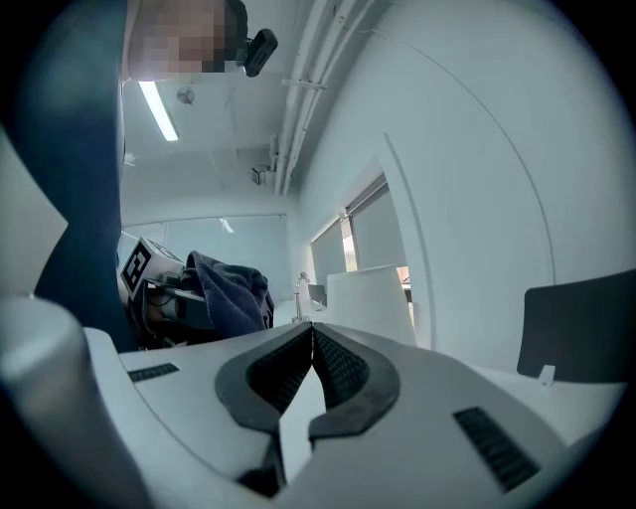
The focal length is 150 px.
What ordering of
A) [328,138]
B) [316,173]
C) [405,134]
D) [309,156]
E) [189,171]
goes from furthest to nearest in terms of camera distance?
[189,171] → [309,156] → [316,173] → [328,138] → [405,134]

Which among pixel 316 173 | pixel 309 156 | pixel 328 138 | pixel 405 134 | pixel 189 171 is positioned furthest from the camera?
pixel 189 171

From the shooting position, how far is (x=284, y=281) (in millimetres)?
2767

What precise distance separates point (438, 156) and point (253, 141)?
3014 millimetres

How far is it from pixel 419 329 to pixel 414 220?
0.516m

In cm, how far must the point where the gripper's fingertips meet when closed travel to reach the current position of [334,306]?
11.3

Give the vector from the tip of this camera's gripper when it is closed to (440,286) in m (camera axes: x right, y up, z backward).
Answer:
(0.532, -0.098, -0.424)

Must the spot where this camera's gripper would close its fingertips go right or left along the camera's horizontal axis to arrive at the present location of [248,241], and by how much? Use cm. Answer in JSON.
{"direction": "left", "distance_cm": 131.5}

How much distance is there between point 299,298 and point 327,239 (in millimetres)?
1079

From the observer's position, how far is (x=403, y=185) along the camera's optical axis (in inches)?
25.65

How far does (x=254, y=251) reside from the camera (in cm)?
271.7

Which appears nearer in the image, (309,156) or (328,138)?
(328,138)

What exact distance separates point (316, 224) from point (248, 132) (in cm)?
208.7

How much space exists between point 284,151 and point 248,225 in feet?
5.015

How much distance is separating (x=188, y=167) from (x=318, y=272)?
366.0 cm

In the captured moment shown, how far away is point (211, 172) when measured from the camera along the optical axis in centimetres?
258.4

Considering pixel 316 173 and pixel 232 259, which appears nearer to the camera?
pixel 316 173

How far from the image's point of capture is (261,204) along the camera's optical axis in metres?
2.835

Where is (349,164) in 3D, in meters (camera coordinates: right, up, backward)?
(0.262, 0.736, -1.151)

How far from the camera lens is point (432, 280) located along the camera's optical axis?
565mm

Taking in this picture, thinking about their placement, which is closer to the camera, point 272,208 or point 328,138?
point 328,138

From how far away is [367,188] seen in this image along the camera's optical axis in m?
1.178

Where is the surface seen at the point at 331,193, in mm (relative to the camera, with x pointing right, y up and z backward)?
(140, 616, -1523)

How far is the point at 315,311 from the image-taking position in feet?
5.131

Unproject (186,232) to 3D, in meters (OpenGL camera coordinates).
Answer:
(-2.630, 0.388, -2.417)

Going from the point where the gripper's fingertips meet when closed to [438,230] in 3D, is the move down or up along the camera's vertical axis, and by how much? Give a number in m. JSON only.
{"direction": "up", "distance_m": 0.144}

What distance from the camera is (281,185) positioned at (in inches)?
108.76
